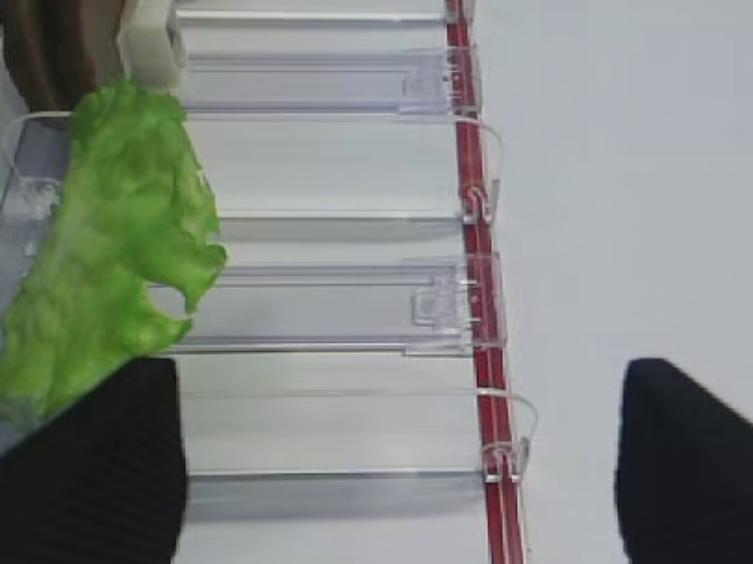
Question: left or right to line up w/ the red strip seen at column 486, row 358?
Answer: Right.

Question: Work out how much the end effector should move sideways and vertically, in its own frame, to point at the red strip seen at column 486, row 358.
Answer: 0.029 m to the right and 0.095 m down.

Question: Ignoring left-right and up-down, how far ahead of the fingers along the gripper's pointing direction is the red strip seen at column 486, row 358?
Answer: ~0.172 m.

